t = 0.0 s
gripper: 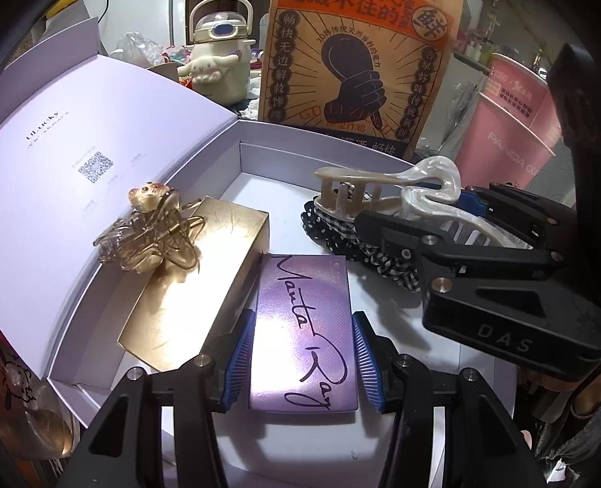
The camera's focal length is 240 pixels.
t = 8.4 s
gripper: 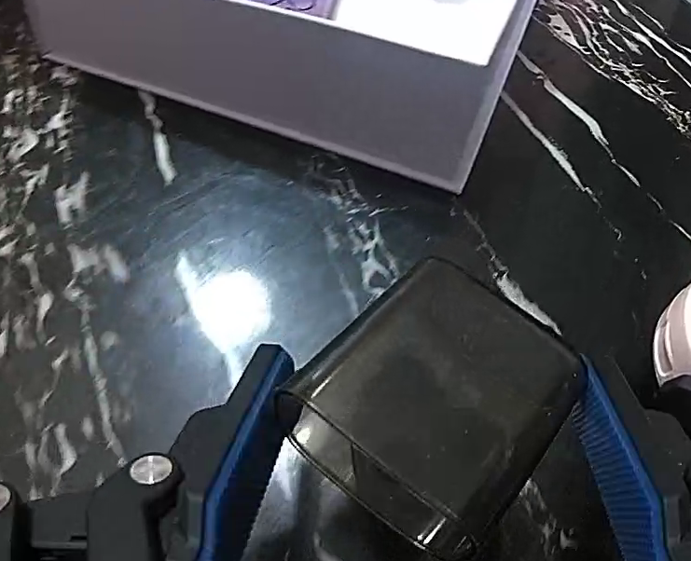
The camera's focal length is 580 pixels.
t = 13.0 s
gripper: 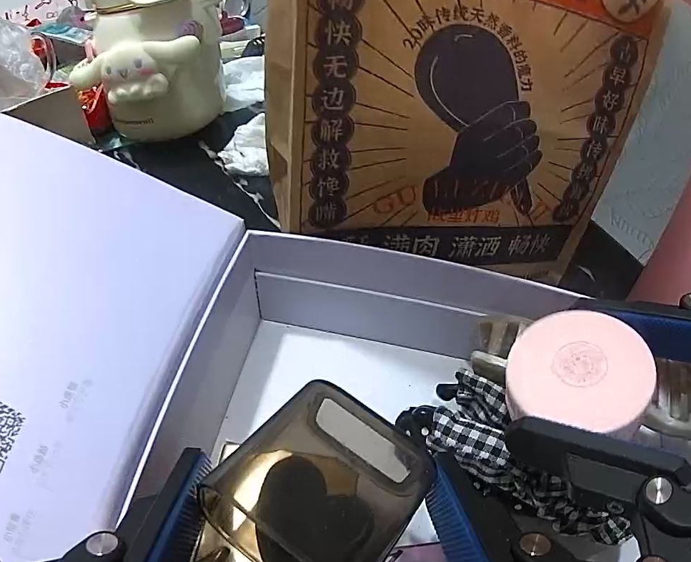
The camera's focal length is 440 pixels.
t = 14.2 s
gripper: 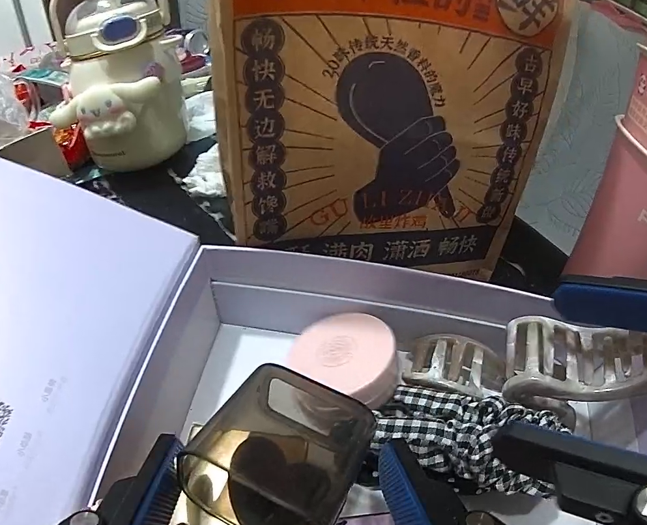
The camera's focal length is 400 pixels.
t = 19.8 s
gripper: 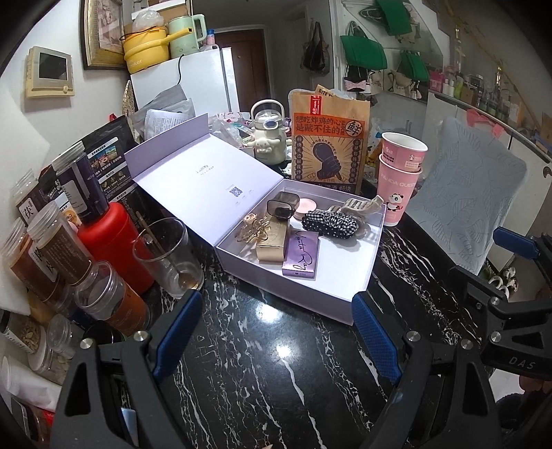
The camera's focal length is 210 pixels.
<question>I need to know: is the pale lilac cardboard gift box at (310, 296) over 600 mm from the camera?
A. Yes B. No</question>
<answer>B.</answer>
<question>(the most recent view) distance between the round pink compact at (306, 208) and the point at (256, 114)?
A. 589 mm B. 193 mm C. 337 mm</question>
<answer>C.</answer>
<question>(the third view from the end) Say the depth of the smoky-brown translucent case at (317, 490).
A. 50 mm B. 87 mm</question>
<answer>B.</answer>
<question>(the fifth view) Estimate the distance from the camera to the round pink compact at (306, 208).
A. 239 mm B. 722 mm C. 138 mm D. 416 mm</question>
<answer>D.</answer>
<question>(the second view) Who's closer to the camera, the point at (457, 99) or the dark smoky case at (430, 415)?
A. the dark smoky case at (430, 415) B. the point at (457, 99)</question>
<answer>A.</answer>
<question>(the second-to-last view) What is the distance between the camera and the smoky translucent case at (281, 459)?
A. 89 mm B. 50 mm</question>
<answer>A.</answer>
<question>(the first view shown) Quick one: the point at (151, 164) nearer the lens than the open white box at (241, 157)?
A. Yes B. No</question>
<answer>A.</answer>
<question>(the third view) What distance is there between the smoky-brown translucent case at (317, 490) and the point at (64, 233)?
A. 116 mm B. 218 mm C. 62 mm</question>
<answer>A.</answer>
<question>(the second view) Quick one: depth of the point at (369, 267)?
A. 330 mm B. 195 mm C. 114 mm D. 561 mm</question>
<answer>B.</answer>
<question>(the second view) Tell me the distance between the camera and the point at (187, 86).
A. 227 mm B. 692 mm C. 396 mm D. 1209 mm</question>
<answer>A.</answer>
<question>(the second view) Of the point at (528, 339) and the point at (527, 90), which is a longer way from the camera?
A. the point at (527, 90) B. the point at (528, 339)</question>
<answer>A.</answer>
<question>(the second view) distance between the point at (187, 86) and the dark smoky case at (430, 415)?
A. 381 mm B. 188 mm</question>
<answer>B.</answer>
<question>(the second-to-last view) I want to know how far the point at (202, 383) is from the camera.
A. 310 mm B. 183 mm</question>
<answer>B.</answer>
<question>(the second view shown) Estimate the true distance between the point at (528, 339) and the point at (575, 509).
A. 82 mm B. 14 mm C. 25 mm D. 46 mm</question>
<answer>A.</answer>
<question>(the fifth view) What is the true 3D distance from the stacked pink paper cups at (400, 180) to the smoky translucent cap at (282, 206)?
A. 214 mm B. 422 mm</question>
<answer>A.</answer>
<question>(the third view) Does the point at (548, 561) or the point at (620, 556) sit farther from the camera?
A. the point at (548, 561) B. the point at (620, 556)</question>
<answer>B.</answer>
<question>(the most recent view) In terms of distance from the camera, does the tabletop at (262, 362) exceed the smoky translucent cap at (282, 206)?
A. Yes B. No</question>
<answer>B.</answer>
